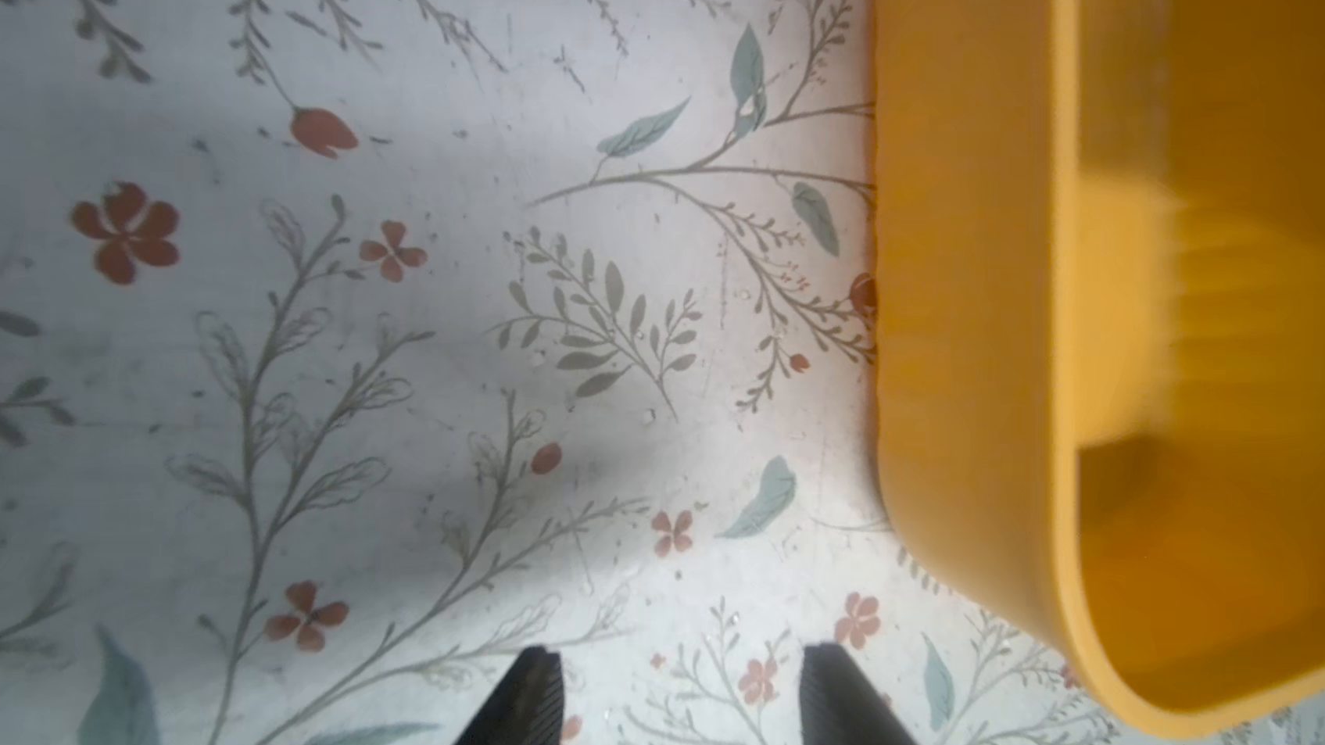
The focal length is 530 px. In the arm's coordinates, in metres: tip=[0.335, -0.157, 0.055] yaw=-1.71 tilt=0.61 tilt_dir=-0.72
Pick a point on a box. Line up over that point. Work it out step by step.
Box: at (972, 313)
Going straight down, the gripper lands at: (616, 590)
Error right in the picture: about 0.070 m
Error up in the picture: about 0.064 m
Picture right, in the arm's axes = (cos(yaw), sin(yaw)) = (cos(-1.71), sin(-1.71)) = (-0.139, -0.990)
Picture up, in the arm's axes = (-sin(yaw), cos(yaw)) = (0.990, -0.139)
Move = error right * picture right + error up * picture up = 0.070 * (-0.139, -0.990) + 0.064 * (0.990, -0.139) = (0.054, -0.078) m
Target = tip + move = (0.335, -0.157) + (0.054, -0.078) = (0.389, -0.235) m
Length of the move = sqrt(0.054^2 + (-0.078)^2) = 0.095 m
Lined up before the move (within 0.02 m)? 0.095 >= 0.02, so no
